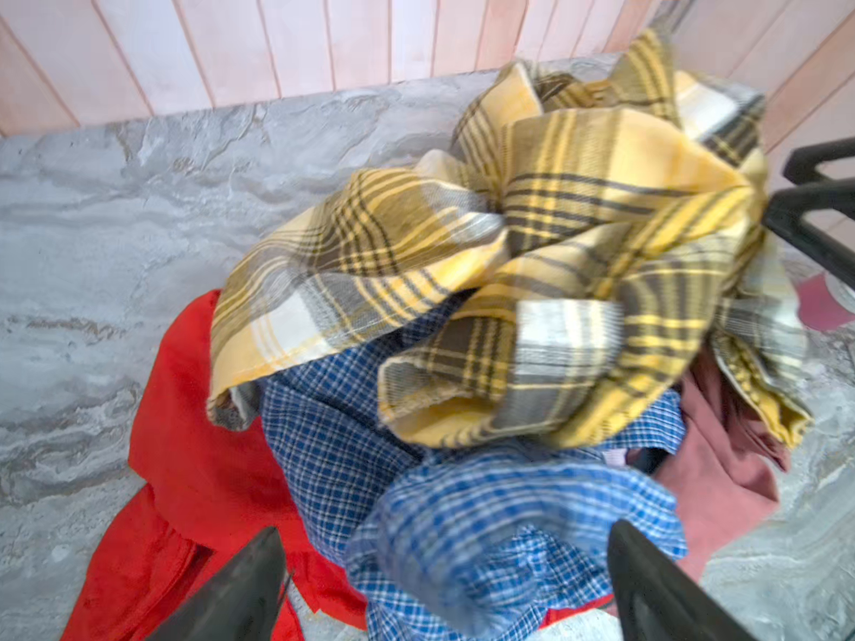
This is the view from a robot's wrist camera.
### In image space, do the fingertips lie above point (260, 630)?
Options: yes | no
yes

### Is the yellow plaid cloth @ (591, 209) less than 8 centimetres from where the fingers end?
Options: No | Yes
No

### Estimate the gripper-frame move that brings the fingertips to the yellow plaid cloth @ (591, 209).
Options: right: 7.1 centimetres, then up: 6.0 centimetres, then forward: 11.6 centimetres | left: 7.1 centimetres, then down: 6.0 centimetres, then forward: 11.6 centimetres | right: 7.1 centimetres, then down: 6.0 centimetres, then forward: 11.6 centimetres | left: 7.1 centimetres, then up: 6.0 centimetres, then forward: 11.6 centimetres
right: 7.1 centimetres, then up: 6.0 centimetres, then forward: 11.6 centimetres

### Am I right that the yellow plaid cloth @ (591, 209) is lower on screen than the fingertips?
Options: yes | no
no

